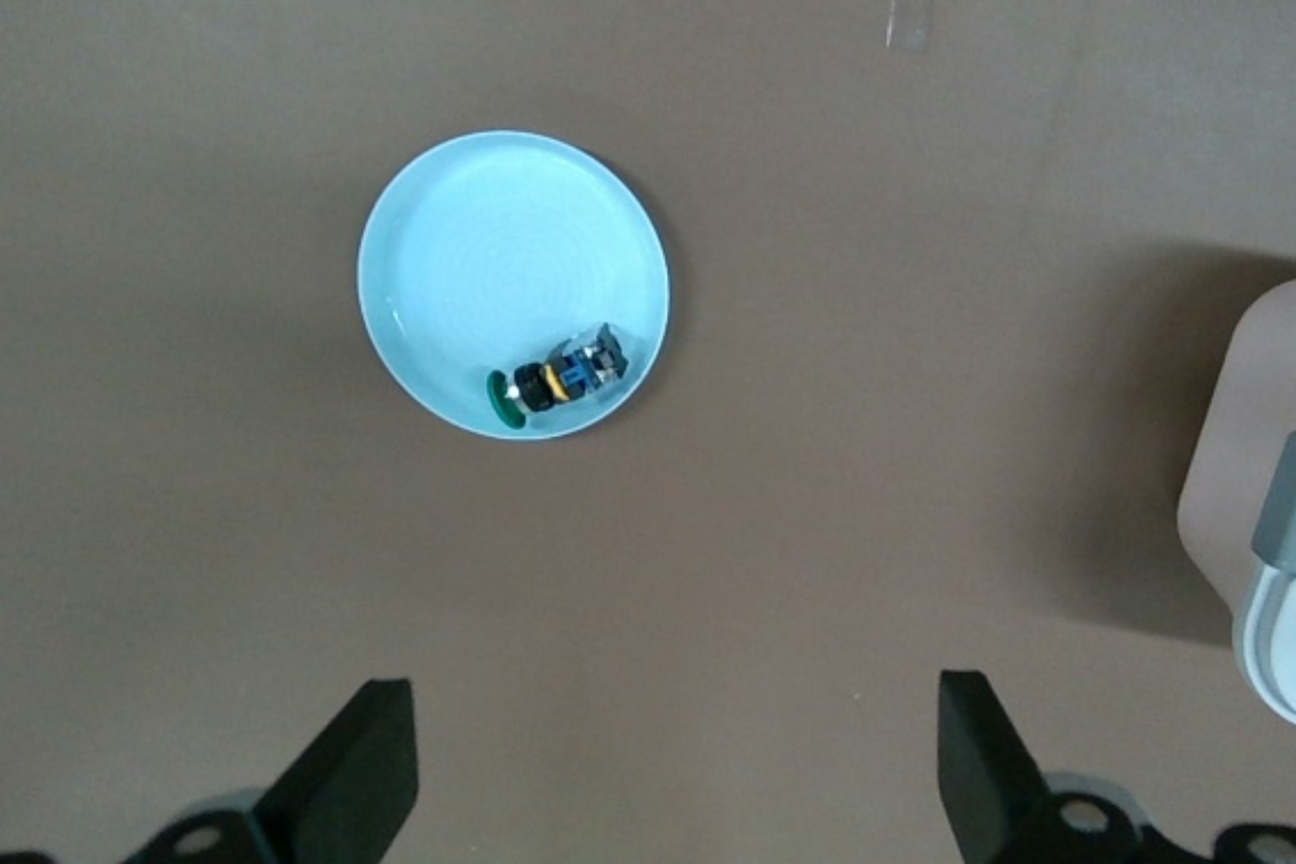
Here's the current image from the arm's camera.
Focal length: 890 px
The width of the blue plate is 7.2 inches.
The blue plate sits 20.9 inches from the camera.
